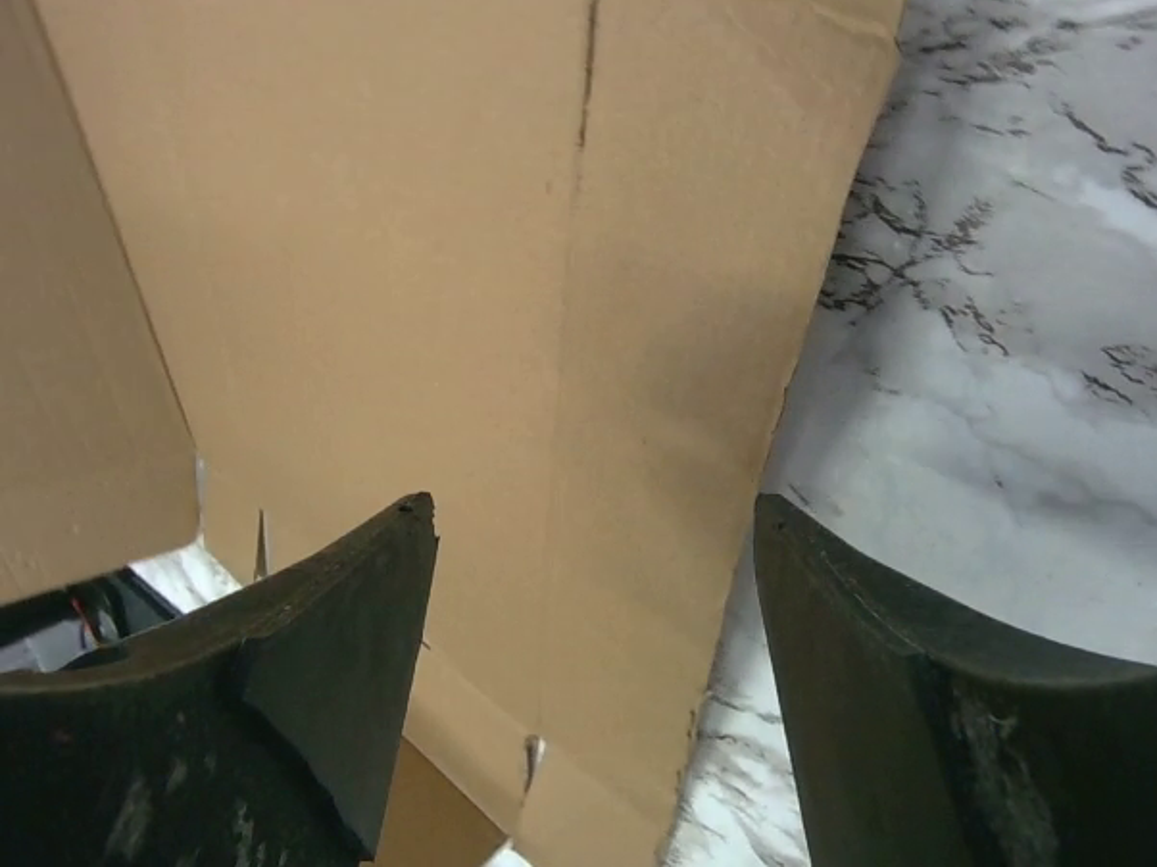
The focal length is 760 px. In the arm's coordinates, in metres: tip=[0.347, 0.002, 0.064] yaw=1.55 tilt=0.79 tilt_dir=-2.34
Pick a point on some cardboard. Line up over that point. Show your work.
Cardboard: at (475, 218)
Going straight down, the gripper lands at: (710, 435)
Offset right in the picture ≈ -0.074 m
Offset up in the picture ≈ 0.048 m
Picture right, in the arm's axes = (cos(yaw), sin(yaw)) = (cos(1.55), sin(1.55)) = (0.021, 1.000)
Picture up, in the arm's axes = (-sin(yaw), cos(yaw)) = (-1.000, 0.021)
Move = offset right × picture right + offset up × picture up = -0.074 × (0.021, 1.000) + 0.048 × (-1.000, 0.021) = (-0.050, -0.073) m
New position = tip + move = (0.347, 0.002) + (-0.050, -0.073) = (0.297, -0.071) m
Distance to move = √((-0.050)² + (-0.073)²) = 0.088 m
Lined up before the move (within 0.02 m)? 0.088 ≥ 0.02, so no
